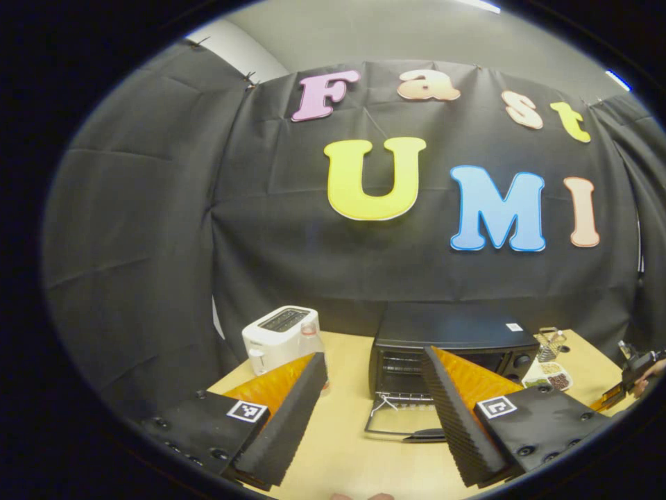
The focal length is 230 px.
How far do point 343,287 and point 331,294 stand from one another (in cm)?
5.7

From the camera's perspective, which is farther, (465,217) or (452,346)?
(465,217)

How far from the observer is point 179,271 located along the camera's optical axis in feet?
2.206

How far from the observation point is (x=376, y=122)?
2.243 ft

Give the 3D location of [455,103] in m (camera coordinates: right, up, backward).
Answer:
(0.432, 0.650, -0.570)

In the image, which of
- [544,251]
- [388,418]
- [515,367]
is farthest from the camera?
[544,251]

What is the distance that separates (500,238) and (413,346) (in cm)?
52.2

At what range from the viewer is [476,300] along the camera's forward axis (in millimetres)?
608

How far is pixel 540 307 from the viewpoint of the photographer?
51.6 cm

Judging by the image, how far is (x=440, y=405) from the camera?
0.076m

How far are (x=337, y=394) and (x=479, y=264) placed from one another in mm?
605

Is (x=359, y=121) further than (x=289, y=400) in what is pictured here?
Yes

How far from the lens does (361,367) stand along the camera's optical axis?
0.547 meters

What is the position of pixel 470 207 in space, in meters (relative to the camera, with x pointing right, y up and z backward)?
(0.434, 0.160, -0.598)

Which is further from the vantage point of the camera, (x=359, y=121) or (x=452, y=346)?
(x=359, y=121)

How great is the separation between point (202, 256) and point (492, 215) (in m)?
1.067

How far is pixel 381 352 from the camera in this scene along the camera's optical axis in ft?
1.209

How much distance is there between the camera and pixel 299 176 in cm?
75.9

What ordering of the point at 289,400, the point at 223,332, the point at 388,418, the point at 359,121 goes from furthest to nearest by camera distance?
1. the point at 223,332
2. the point at 359,121
3. the point at 388,418
4. the point at 289,400

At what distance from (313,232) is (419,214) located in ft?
1.168

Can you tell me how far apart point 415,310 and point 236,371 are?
56.1 cm

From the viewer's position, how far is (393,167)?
69.0 cm

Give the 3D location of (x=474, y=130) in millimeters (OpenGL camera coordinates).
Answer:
(485, 499, -567)
